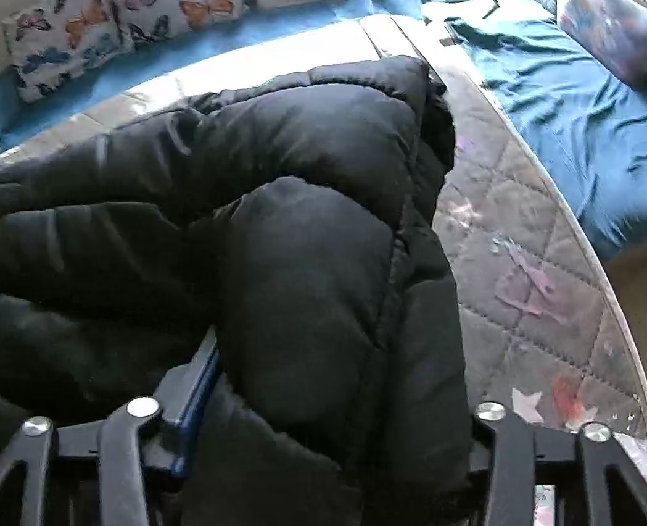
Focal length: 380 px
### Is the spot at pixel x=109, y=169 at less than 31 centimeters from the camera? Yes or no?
yes

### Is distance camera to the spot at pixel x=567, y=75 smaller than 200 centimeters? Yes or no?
yes

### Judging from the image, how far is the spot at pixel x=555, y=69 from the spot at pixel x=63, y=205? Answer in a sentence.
I'd say 95.7 centimeters.

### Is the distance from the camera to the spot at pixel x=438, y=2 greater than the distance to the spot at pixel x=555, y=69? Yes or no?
yes

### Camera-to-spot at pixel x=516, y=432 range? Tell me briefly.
6.9 centimeters from the camera.

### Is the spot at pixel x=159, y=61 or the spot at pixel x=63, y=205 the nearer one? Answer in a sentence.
The closer one is the spot at pixel x=63, y=205.

